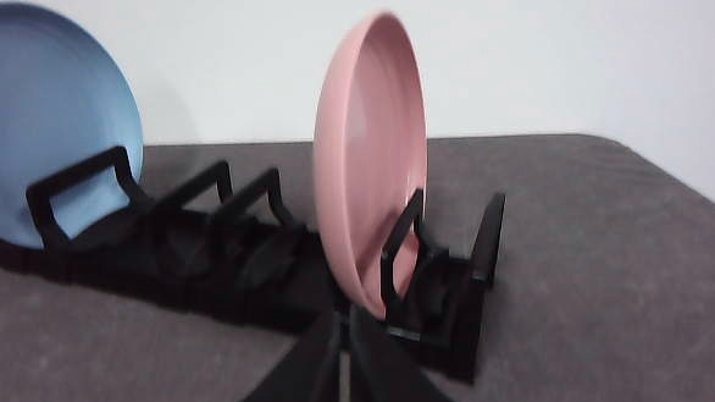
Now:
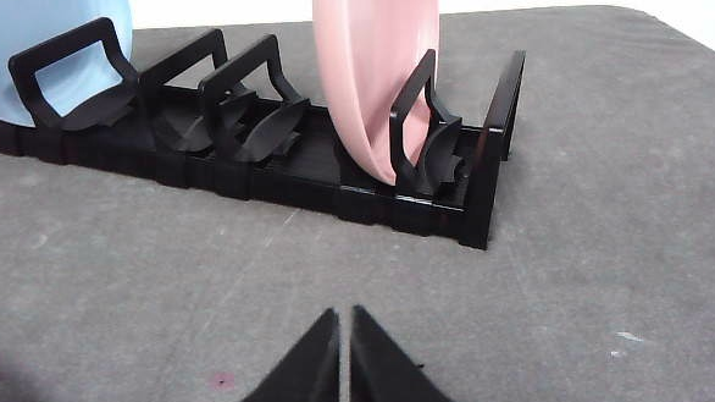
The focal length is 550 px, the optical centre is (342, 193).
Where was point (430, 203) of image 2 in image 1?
[418, 339]
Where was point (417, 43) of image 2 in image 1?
[407, 183]
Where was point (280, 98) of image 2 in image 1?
[278, 223]
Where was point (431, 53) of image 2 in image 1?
[419, 193]
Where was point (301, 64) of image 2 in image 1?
[299, 185]
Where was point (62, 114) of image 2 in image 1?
[71, 236]
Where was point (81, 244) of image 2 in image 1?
[79, 371]
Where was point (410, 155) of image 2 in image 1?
[399, 287]
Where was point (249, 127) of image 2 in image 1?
[248, 253]
